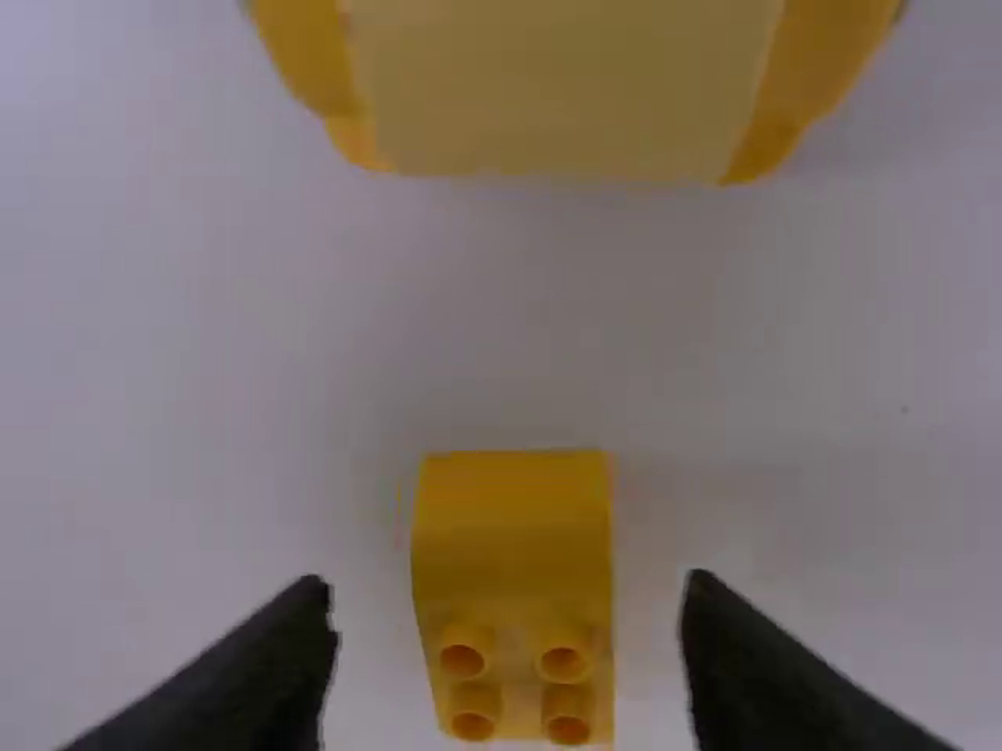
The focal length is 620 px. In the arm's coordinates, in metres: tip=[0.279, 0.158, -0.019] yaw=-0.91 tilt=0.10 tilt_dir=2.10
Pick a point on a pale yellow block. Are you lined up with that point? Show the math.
Pale yellow block: at (634, 89)
Spot straight below the gripper: (507, 607)
Gap right in the picture ≈ 0.012 m
Gap up in the picture ≈ 0.071 m
Picture right, in the arm's axes = (cos(yaw), sin(yaw)) = (cos(-0.91), sin(-0.91)) = (0.614, -0.790)
Picture up, in the arm's axes = (-sin(yaw), cos(yaw)) = (0.790, 0.614)
Move = gap right × picture right + gap up × picture up = 0.012 × (0.614, -0.790) + 0.071 × (0.790, 0.614) = (0.063, 0.034) m
Target = tip + move = (0.279, 0.158) + (0.063, 0.034) = (0.342, 0.192) m
Distance to move = √(0.063² + 0.034²) = 0.072 m
Lined up (within 0.02 m)? 0.072 ≥ 0.02, so no
